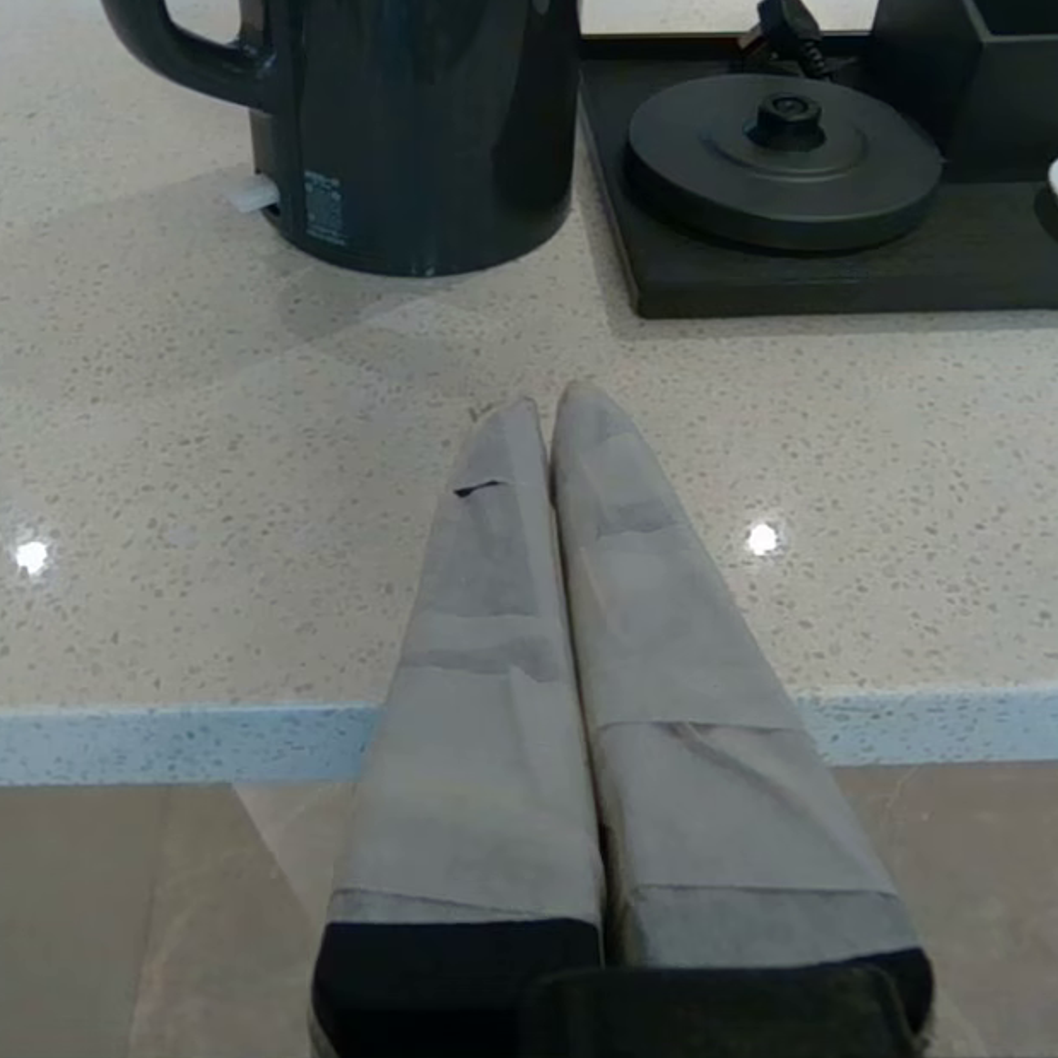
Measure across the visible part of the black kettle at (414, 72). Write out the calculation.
Actual size ≈ 16.5 cm
Edges: (156, 72), (576, 72)
Size in pixels = 576 - 156 = 420 px
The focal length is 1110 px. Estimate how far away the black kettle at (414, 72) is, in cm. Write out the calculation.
Distance = focal length × actual size / size in pixels = 1110 × 16.5 / 420 = 43.6 cm
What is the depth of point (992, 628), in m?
0.33
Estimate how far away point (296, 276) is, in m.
0.46
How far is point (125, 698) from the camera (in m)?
0.31
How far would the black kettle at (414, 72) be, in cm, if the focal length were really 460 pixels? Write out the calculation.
Distance = focal length × actual size / size in pixels = 460 × 16.5 / 420 = 18.1 cm
